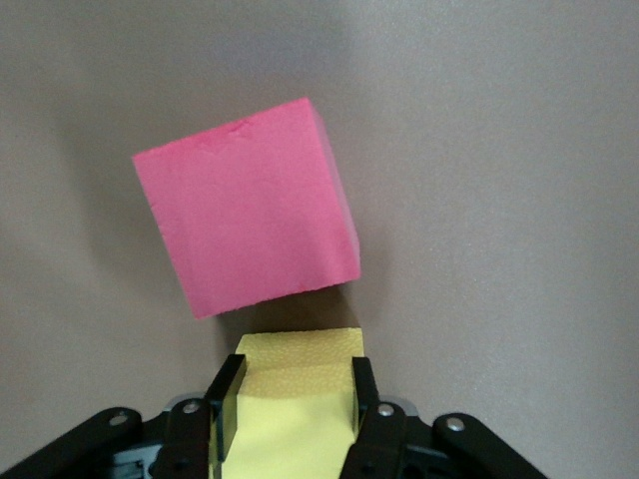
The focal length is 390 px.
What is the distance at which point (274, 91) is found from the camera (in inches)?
6.78

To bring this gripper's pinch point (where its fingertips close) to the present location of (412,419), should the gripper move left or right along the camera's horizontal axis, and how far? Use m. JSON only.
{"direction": "right", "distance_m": 0.038}

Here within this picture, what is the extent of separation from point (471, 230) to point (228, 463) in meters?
0.139

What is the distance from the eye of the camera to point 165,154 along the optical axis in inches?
4.86

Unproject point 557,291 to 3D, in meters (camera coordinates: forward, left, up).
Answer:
(0.180, -0.110, -0.023)

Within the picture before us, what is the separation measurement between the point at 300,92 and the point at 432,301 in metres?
0.115

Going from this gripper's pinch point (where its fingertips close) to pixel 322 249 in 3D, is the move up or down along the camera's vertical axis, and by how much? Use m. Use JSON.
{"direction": "up", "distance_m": 0.060}

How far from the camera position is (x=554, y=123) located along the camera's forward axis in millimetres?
165

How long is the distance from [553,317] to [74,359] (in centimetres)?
24.7

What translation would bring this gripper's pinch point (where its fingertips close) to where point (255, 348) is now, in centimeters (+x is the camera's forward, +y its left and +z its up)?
(0.4, 1.9, 1.7)

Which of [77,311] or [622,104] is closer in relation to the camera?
[622,104]

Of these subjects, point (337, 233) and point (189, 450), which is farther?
point (337, 233)

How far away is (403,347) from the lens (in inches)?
7.54

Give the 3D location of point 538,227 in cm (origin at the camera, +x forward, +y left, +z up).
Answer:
(17.5, -9.8, 0.8)

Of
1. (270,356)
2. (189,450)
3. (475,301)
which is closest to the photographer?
(189,450)

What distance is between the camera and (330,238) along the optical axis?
0.405ft

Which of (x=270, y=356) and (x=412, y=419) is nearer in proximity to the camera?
(x=412, y=419)

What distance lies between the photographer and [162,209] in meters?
0.127

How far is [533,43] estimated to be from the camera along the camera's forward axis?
0.160 m

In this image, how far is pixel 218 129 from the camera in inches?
4.76

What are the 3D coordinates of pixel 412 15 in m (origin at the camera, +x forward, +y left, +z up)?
(0.161, -0.038, 0.096)

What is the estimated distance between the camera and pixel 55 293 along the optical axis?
0.659 ft

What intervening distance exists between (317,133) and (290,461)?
0.113 meters

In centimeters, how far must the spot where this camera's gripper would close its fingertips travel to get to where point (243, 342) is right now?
3.2

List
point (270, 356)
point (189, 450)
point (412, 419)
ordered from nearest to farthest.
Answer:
1. point (189, 450)
2. point (412, 419)
3. point (270, 356)

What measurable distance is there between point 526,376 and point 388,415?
0.111m

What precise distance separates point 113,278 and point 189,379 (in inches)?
2.59
